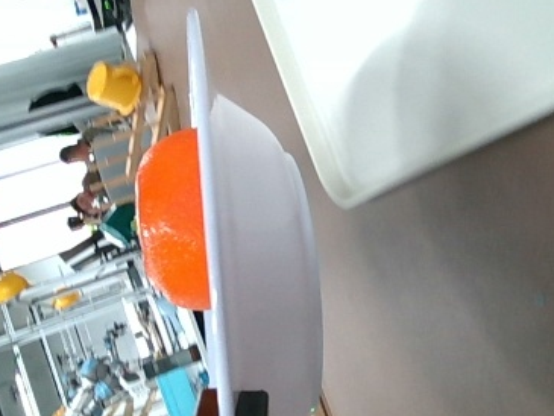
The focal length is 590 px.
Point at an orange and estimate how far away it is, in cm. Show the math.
Location: (167, 179)
Edge pixels: (164, 139), (177, 304)
Size in the image = √((177 − 164)² + (304 − 139)²) = 166 px
True size ≈ 6.1 cm
Depth = focal length × true size ÷ size in the image = 590 × 6.1 ÷ 166 = 21.7 cm
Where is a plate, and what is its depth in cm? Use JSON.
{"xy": [264, 336], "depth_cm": 16.7}
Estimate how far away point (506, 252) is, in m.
0.275
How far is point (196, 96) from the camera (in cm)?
17.5
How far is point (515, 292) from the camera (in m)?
0.278
